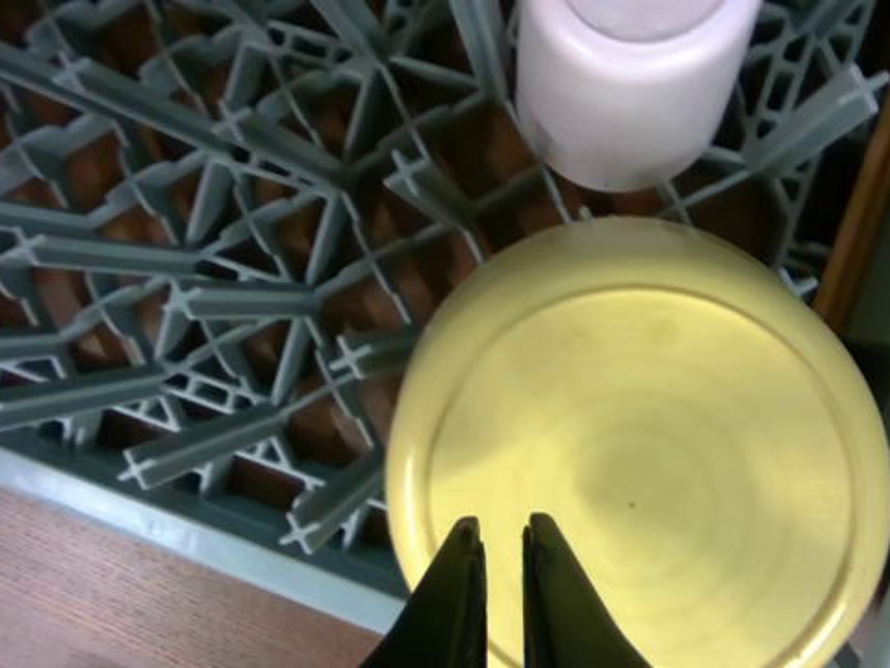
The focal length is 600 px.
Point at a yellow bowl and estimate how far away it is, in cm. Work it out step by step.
Location: (638, 401)
Edge pixels: (392, 441), (885, 445)
Size in the image = √((885 − 392)² + (445 − 441)²) = 493 px
Physical size ≈ 10.3 cm
Depth = focal length × physical size / size in the image = 600 × 10.3 / 493 = 12.5 cm
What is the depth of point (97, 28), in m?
0.257
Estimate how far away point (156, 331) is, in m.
0.258
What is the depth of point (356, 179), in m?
0.243
